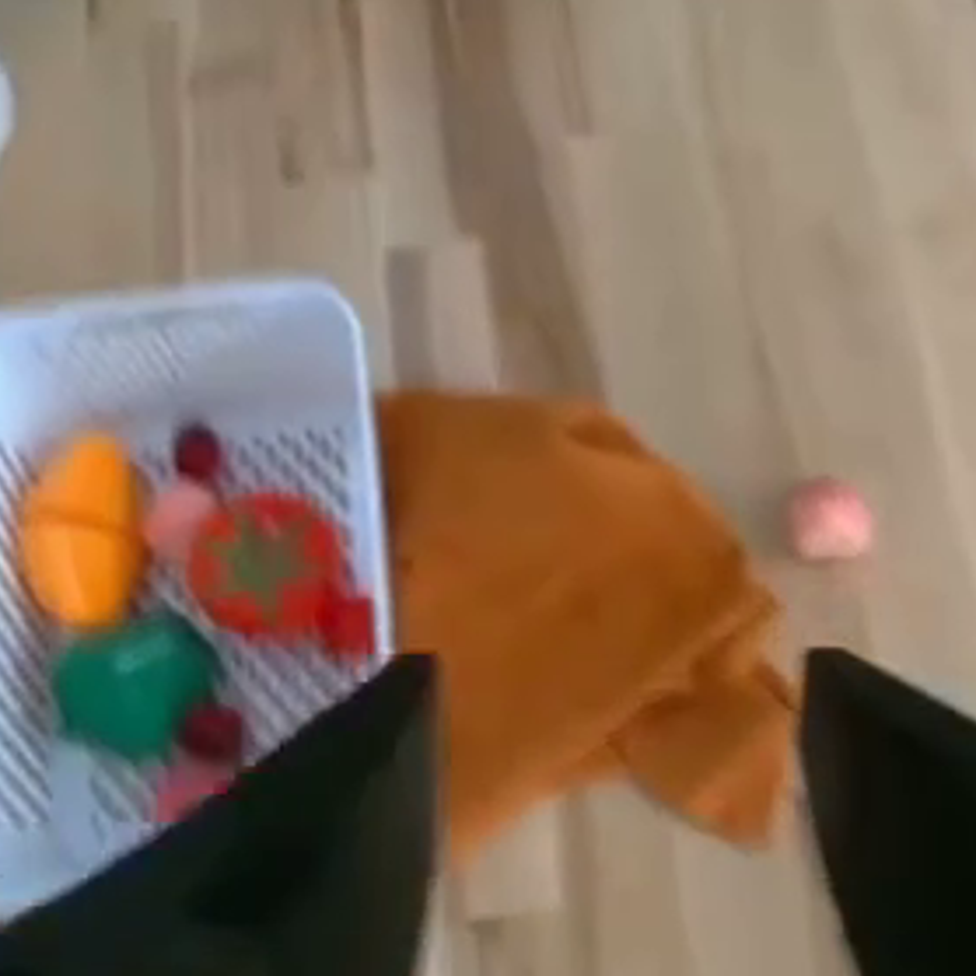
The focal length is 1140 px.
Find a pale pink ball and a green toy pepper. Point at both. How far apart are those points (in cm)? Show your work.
Pale pink ball: pixel (830, 519), depth ≈ 43.4 cm
Green toy pepper: pixel (138, 673), depth ≈ 39.6 cm
Gap across the image ≈ 25.8 cm
Depth gap = 43.4 − 39.6 = 3.8 cm
Total distance = √(gap across the image² + depth gap²) = √(25.8² + 3.8²) = 26.1 cm
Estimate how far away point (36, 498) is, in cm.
41.3
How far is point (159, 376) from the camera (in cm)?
43.0
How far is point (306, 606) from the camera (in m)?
0.40
